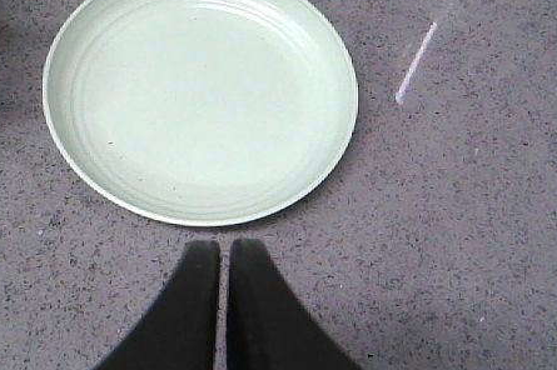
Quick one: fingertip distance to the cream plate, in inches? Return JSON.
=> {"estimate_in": 11.8}
